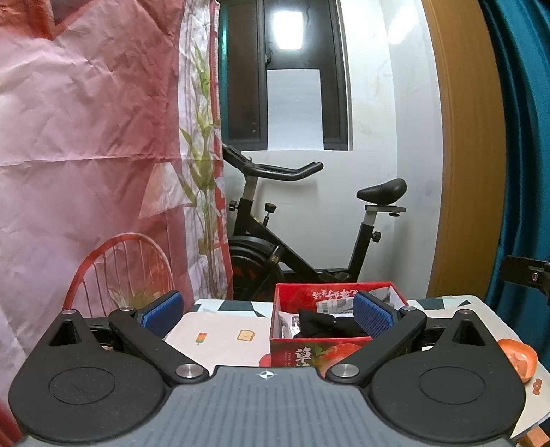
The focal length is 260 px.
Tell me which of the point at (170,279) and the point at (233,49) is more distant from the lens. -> The point at (233,49).
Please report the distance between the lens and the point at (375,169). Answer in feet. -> 4.6 ft.
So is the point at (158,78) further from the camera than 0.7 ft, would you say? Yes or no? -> Yes.
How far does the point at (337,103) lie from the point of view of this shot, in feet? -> 4.8 ft.
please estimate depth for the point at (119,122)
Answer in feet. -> 1.3 ft.
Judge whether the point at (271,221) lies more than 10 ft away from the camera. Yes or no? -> No.
